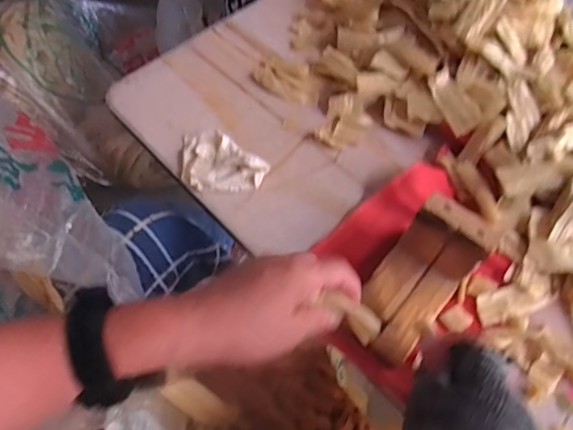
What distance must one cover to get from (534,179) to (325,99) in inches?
8.28

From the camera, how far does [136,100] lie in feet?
1.716

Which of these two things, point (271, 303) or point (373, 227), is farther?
point (373, 227)

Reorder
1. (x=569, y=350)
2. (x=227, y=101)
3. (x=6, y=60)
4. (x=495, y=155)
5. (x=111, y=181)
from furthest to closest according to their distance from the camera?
1. (x=111, y=181)
2. (x=6, y=60)
3. (x=227, y=101)
4. (x=495, y=155)
5. (x=569, y=350)

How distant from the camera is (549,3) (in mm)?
561

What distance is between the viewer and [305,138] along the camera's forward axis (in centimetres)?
50.8

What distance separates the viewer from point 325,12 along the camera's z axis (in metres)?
0.587

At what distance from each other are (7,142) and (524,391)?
0.522 metres

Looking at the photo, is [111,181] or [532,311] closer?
[532,311]

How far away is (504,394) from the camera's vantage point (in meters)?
0.314

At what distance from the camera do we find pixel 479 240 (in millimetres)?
375

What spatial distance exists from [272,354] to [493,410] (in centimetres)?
13.7

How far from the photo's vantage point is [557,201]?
45.2 cm

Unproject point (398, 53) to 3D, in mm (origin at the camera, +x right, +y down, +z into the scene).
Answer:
(115, -168, 532)

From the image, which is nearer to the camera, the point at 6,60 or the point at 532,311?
the point at 532,311

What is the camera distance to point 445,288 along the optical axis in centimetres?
42.1

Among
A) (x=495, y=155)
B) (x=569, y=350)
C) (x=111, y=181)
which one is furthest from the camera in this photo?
(x=111, y=181)

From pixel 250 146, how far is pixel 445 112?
0.628ft

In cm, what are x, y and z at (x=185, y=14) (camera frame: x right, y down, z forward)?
(-18.2, -35.9, 89.8)

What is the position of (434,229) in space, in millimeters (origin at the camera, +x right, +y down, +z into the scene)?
(112, 11, 391)

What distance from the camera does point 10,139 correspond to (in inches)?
20.12

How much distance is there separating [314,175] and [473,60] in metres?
0.203

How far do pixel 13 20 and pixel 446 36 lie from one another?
75.5 cm
